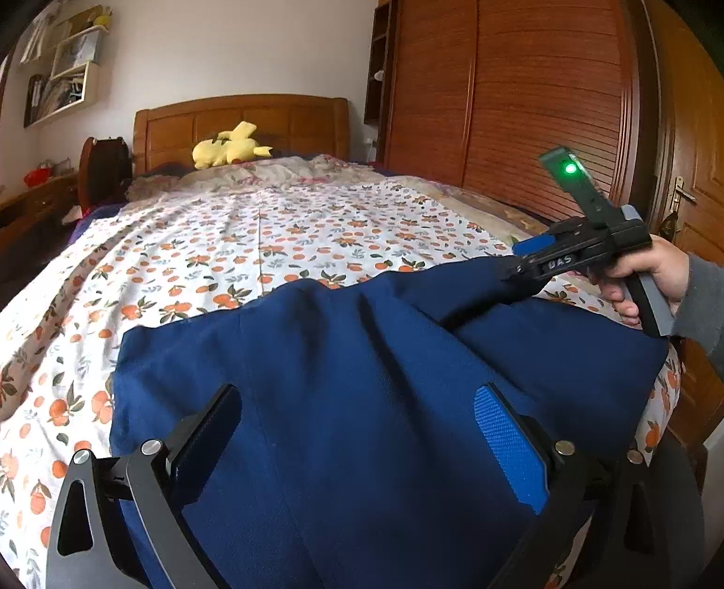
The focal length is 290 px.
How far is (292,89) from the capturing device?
1.583 m

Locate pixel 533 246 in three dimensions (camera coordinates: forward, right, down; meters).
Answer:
(0.299, 0.207, -0.059)

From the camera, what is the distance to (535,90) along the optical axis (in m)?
0.690

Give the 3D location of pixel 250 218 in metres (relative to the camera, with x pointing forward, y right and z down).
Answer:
(0.658, -0.275, -0.189)

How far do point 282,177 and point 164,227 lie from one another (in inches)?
33.58

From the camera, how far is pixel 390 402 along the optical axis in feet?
0.608

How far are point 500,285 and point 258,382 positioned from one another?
251 millimetres

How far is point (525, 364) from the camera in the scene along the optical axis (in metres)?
0.217

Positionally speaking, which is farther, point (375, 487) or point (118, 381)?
point (118, 381)

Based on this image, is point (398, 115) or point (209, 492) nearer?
point (209, 492)

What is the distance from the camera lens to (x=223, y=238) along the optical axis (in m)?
0.535

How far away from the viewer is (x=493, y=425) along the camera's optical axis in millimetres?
92

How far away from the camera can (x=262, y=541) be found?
4.03 inches

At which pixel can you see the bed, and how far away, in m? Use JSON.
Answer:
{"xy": [266, 232], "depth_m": 0.572}

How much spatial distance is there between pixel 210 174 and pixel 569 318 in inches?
62.23

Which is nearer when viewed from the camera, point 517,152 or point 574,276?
point 574,276

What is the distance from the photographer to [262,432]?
16.9 cm

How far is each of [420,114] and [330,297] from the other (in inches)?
55.51
